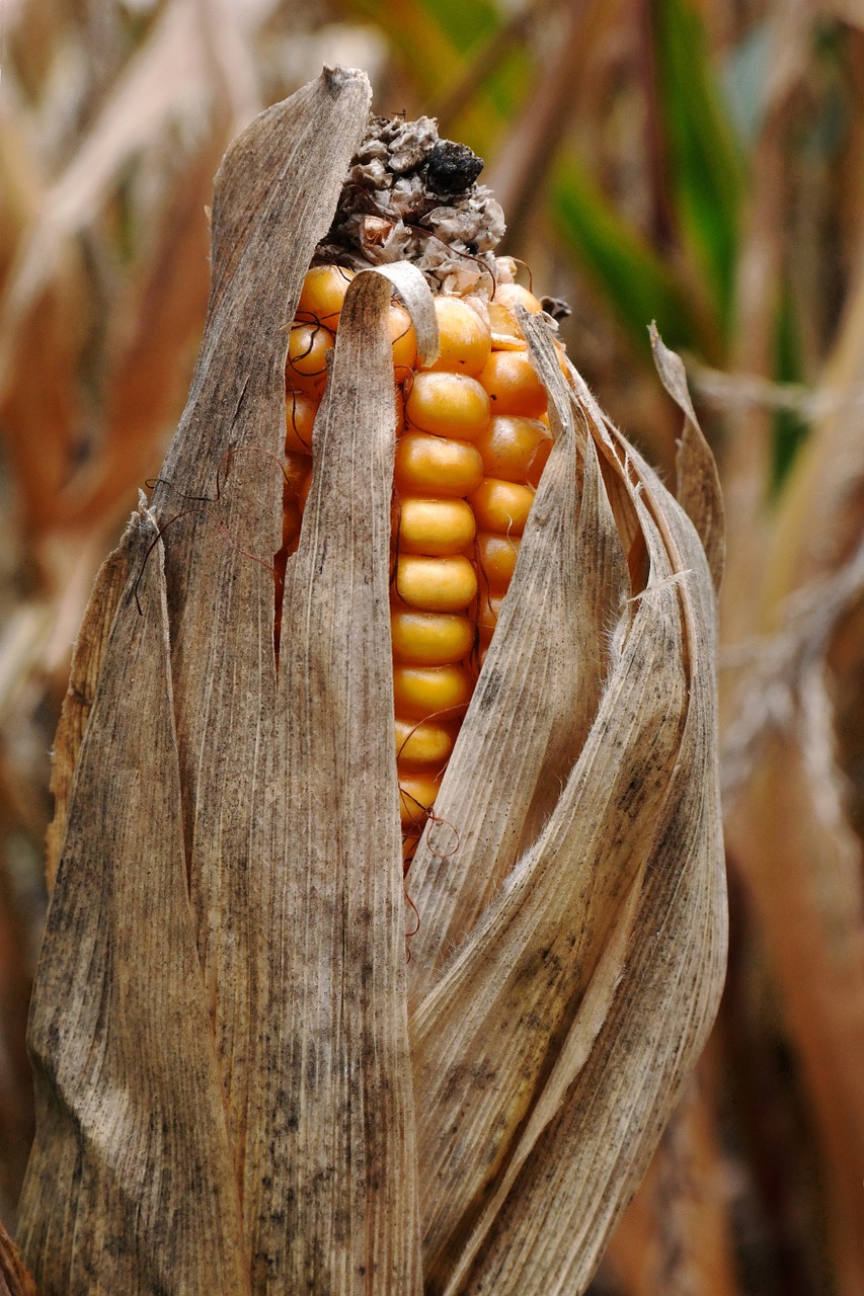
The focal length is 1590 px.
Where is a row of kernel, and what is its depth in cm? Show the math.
Location: (438, 558)
Opposite edges: (410, 849), (453, 297)
Apparent size = √((453 − 410)² + (849 − 297)²) = 554 px
Actual size ≈ 5.5 cm
Distance from the camera = focal length × actual size ÷ apparent size = 1590 × 5.5 ÷ 554 = 15.8 cm
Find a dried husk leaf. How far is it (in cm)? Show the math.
Location: (693, 462)
Opposite edges: (654, 324), (719, 588)
Apparent size = √((719 − 654)² + (588 − 324)²) = 272 px
Actual size ≈ 3.1 cm
Distance from the camera = focal length × actual size ÷ apparent size = 1590 × 3.1 ÷ 272 = 18.1 cm
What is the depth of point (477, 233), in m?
0.164
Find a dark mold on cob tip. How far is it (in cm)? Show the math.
Location: (415, 207)
Opposite edges: (351, 163), (493, 259)
Apparent size = √((493 − 351)² + (259 − 163)²) = 171 px
Actual size ≈ 1.8 cm
Distance from the camera = focal length × actual size ÷ apparent size = 1590 × 1.8 ÷ 171 = 16.7 cm
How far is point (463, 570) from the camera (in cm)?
16.0
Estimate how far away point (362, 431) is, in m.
0.153
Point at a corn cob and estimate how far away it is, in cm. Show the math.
Location: (434, 500)
Opposite edges: (407, 859), (439, 299)
Apparent size = √((439 − 407)² + (859 − 299)²) = 561 px
Actual size ≈ 5.7 cm
Distance from the camera = focal length × actual size ÷ apparent size = 1590 × 5.7 ÷ 561 = 16.2 cm
